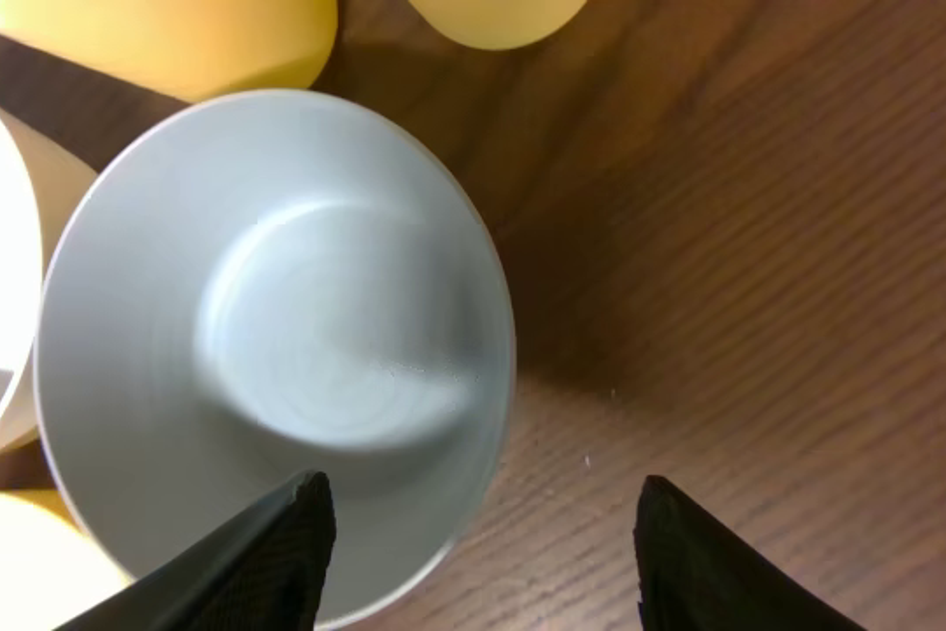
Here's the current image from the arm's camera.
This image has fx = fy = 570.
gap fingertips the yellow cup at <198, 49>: 4.9 inches
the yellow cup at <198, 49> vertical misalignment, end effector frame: 2.8 inches up
